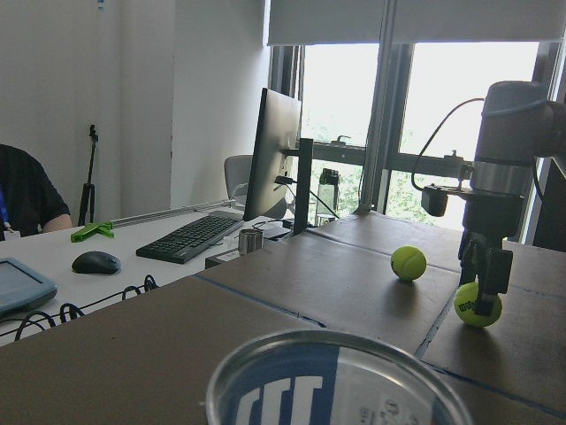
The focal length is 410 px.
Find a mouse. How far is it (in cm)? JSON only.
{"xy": [93, 261], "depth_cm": 95.8}
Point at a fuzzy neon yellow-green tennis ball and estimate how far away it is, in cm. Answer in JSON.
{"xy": [408, 258], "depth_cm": 78.0}
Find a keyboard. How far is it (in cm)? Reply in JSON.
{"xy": [178, 247], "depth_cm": 112.3}
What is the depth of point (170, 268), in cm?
101.6
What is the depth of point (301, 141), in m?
1.187
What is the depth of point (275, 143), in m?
1.097
